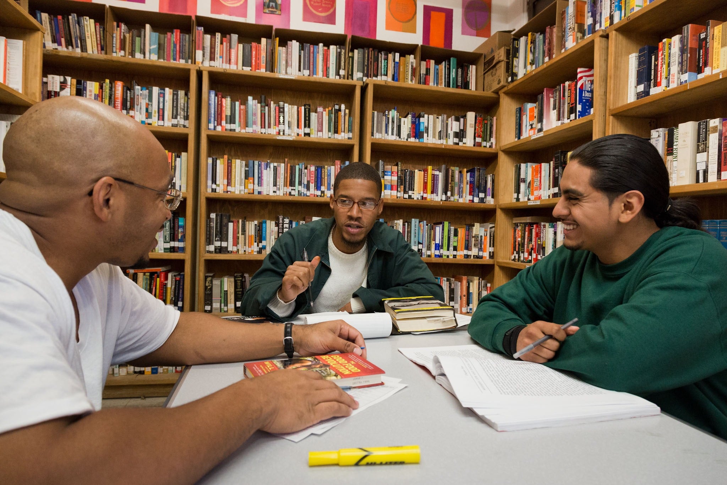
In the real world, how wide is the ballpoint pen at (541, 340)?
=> 0.8 centimeters
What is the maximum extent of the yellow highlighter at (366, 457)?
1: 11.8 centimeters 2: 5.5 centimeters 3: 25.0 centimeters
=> 1
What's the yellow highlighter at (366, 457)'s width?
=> 1.7 centimeters
